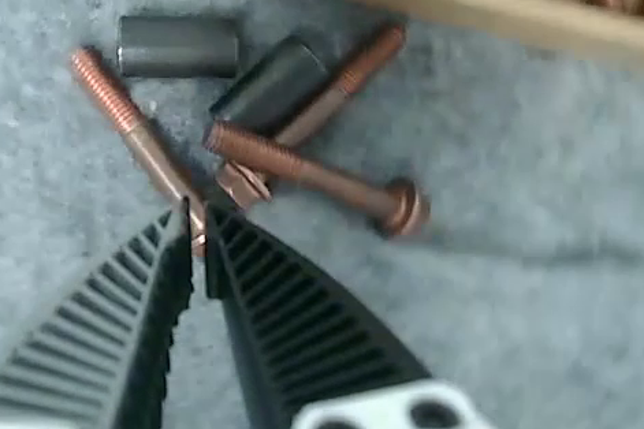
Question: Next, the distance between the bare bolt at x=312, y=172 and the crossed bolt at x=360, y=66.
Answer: Roughly 1.4in.

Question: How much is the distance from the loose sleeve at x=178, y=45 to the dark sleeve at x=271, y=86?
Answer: Roughly 1.1in.

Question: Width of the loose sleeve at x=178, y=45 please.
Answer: Roughly 0.7in.

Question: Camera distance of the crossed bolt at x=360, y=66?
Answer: Roughly 7.3in.

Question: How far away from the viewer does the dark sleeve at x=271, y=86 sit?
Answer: Roughly 7.1in.

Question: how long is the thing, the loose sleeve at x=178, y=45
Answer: Roughly 1.4in.

